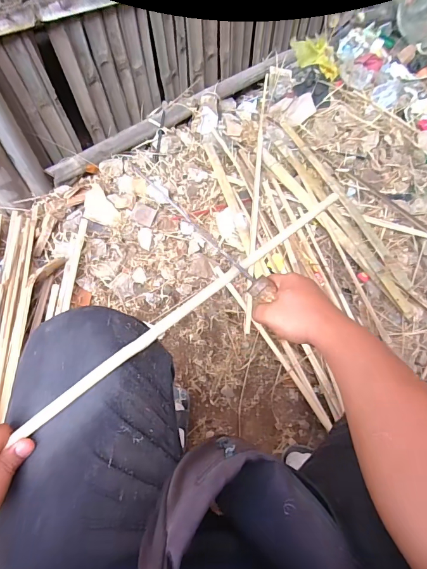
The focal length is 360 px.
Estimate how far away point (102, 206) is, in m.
0.861
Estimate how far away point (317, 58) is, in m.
1.137
